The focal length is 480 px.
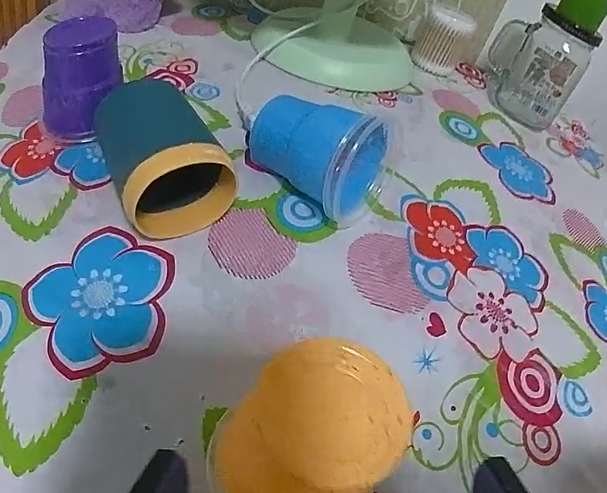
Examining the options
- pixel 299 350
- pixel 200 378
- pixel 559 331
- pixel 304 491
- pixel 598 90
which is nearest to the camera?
pixel 304 491

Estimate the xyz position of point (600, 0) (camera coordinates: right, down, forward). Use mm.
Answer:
(298, -276, 379)

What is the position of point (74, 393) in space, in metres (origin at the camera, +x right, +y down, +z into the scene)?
(-0.113, 0.067, 0.205)

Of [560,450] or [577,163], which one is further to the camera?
[577,163]

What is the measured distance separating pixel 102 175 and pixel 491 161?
1.092 ft

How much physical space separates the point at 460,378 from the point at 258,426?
0.520ft

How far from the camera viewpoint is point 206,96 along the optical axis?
15.32 inches

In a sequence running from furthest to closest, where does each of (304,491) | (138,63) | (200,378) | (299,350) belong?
(138,63)
(200,378)
(299,350)
(304,491)

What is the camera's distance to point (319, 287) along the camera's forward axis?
27.7cm

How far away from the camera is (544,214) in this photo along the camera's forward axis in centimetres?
38.7

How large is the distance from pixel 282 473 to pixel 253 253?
165 millimetres

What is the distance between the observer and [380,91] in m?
0.455

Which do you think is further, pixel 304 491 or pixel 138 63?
pixel 138 63

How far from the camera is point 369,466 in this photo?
13.3 centimetres

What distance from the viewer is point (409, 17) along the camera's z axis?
0.549 m

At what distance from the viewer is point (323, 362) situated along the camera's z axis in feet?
0.500

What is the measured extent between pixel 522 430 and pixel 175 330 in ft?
0.671

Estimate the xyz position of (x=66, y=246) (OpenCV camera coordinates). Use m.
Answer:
(-0.141, -0.005, 0.260)

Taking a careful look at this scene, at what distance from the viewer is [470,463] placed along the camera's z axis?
0.221 meters

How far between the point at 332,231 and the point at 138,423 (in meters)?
0.170

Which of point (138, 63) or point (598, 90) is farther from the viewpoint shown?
point (598, 90)

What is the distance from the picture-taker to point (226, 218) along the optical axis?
0.978 feet

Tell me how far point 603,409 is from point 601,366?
0.035 metres
